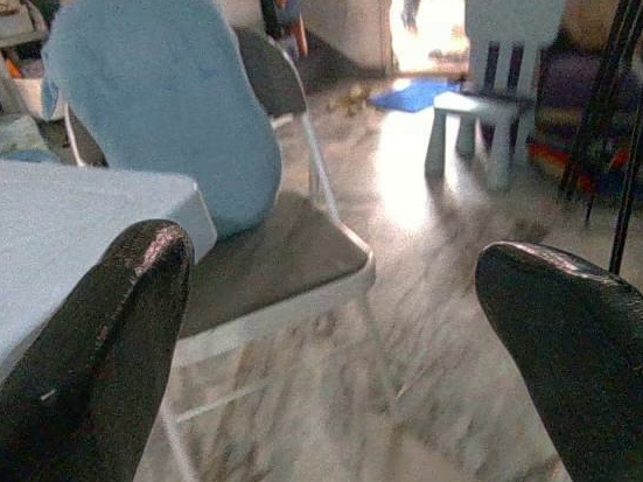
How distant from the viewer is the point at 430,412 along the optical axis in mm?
983

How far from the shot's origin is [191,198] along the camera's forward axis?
298 mm

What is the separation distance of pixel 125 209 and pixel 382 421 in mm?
825

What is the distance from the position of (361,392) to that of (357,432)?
0.315 feet

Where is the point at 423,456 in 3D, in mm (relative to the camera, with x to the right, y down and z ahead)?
(190, 406, 903)

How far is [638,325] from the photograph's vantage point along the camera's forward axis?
0.220ft

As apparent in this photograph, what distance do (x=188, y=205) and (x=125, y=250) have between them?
220mm

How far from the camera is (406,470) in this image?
2.897 feet

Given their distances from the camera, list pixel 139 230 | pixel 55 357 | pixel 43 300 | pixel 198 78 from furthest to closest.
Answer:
pixel 198 78 → pixel 43 300 → pixel 139 230 → pixel 55 357

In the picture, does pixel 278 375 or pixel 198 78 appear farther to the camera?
pixel 278 375

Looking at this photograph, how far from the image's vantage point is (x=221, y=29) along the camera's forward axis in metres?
0.81

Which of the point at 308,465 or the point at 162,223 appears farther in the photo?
the point at 308,465

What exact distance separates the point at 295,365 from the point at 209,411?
215 millimetres

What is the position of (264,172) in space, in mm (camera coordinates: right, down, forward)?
(-106, -127, 871)

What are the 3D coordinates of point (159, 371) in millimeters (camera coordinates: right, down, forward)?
(-28, 23, 82)

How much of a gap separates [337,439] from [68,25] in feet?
2.87

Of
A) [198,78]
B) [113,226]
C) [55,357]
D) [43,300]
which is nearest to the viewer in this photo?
[55,357]

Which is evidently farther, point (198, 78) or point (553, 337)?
point (198, 78)

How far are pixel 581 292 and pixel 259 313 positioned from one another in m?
0.63

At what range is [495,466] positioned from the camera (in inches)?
34.72

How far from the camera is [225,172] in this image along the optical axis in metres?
0.84

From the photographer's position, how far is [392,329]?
118.9 cm

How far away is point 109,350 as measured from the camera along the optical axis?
0.206 ft
